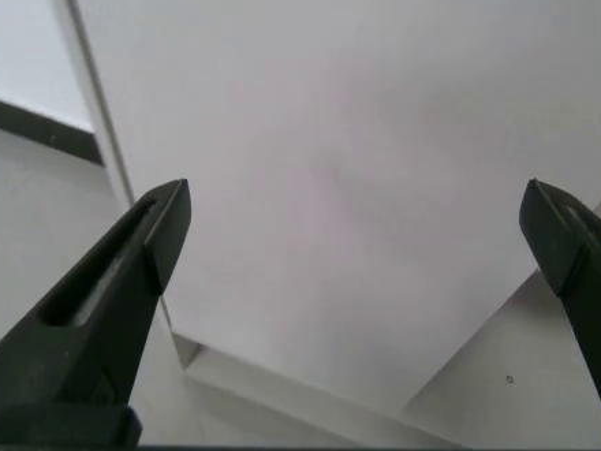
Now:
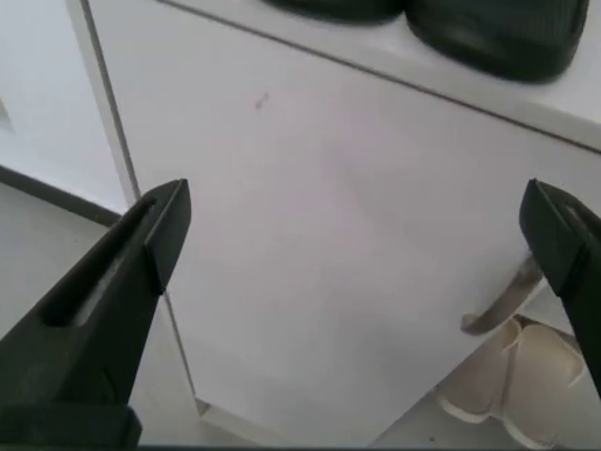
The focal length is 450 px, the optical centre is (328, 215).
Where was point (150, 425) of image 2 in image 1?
hidden
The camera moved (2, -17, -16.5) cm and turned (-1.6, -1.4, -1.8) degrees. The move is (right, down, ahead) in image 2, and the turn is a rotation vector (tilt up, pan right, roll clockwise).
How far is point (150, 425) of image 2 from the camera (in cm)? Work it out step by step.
Same point in image 1: hidden, so can't triangulate
Depth ≈ 71.2 cm
